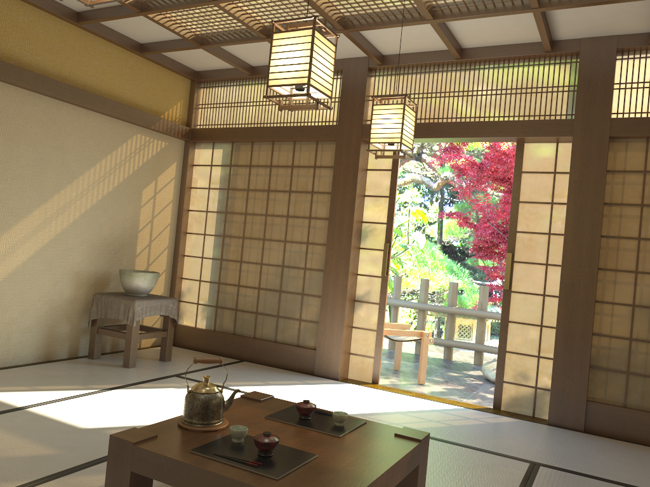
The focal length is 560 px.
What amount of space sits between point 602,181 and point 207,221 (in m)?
3.83

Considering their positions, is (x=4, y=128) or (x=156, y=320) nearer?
(x=4, y=128)

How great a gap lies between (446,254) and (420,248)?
0.51 meters

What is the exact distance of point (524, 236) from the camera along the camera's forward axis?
4656mm

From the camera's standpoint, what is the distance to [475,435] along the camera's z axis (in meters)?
3.84

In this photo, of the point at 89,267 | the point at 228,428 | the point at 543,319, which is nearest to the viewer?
the point at 228,428

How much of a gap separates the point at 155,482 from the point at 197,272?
3.59 metres

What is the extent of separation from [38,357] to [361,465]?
12.0 feet

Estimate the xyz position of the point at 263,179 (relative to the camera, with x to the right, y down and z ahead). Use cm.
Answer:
(-63, -66, 576)

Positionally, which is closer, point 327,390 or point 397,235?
point 327,390

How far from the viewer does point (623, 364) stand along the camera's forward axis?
13.7 feet

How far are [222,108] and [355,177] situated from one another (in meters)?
1.84

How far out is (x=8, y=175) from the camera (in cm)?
443

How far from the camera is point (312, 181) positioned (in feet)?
18.0

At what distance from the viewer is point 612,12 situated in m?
3.89

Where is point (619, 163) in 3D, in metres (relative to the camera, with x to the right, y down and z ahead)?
(2.23, -0.61, 4.27)

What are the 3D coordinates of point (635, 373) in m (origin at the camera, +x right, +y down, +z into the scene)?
(2.28, 0.95, 4.14)

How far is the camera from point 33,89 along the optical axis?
448cm

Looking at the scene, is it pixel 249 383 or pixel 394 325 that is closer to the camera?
pixel 249 383

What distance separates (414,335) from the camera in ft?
19.1

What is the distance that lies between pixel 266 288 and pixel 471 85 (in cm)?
272

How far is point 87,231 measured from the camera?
512 centimetres

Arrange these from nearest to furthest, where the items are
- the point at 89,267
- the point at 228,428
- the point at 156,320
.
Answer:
1. the point at 228,428
2. the point at 89,267
3. the point at 156,320
